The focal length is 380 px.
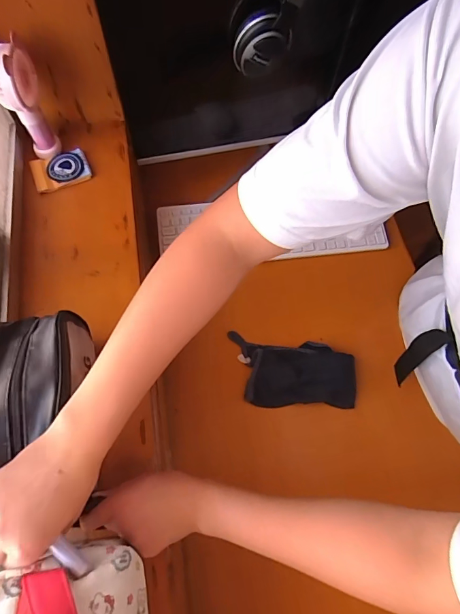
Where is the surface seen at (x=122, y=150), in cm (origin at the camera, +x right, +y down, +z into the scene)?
(-18.4, -26.9, 65.3)

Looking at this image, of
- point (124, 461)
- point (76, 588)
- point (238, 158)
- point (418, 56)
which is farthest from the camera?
point (238, 158)

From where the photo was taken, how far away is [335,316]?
2.192 feet

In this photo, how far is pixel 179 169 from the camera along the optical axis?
72.3 centimetres

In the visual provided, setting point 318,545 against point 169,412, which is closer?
point 318,545

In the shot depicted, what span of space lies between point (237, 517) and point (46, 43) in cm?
67.4

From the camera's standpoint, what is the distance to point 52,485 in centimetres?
31.6

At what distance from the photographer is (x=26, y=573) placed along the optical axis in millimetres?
313

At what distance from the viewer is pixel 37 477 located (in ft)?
1.039

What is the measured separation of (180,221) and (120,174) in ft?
0.462

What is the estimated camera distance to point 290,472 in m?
0.591

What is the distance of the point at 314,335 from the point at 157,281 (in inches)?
15.76

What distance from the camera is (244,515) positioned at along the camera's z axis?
376 mm

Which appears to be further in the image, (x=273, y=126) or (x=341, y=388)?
(x=273, y=126)

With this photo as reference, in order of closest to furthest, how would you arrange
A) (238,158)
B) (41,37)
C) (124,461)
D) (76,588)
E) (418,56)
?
(418,56) < (76,588) < (124,461) < (41,37) < (238,158)

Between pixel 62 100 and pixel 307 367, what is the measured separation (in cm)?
59.9

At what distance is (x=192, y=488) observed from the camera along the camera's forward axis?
1.335ft

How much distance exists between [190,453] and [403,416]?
1.157ft

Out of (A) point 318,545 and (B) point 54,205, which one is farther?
(B) point 54,205

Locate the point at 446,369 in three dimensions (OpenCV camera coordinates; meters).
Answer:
(0.277, 0.081, 0.488)

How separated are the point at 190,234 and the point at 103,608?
0.324m

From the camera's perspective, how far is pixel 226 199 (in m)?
0.345

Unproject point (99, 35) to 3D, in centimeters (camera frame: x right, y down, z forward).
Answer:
(-19.0, -39.4, 55.2)
